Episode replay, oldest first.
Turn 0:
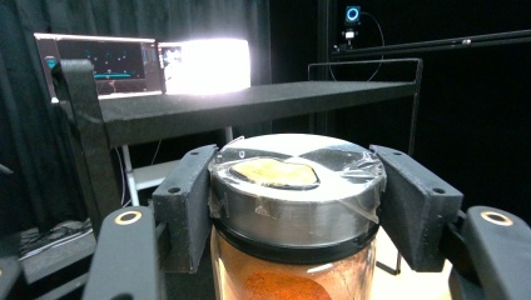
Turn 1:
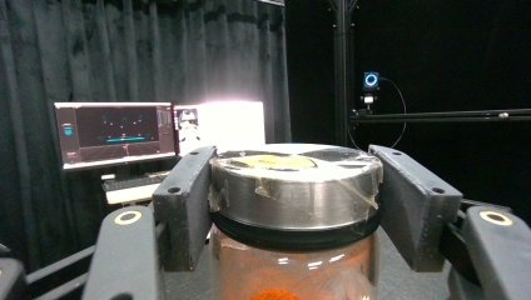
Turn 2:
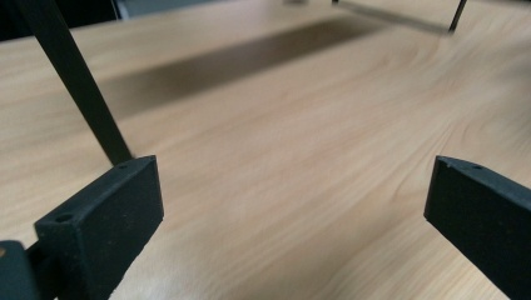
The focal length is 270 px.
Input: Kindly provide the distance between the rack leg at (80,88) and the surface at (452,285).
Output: 211 millimeters.
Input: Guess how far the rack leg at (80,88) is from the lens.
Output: 152 millimeters.
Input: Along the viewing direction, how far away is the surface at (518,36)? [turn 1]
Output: 910 millimeters.
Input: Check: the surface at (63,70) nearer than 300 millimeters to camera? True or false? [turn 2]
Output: True.
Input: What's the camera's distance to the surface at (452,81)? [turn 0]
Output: 1068 millimeters.
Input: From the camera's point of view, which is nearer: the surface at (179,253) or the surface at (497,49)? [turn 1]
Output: The surface at (179,253).
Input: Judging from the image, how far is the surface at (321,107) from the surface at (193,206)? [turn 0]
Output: 192 millimeters.
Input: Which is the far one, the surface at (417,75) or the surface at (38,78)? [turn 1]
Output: The surface at (38,78).
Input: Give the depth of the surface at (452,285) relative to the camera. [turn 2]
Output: 117 millimeters.
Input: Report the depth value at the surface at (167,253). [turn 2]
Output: 129 millimeters.
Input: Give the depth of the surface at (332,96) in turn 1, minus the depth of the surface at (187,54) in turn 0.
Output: -325 millimeters.
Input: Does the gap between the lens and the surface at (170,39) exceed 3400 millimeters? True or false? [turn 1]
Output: False.
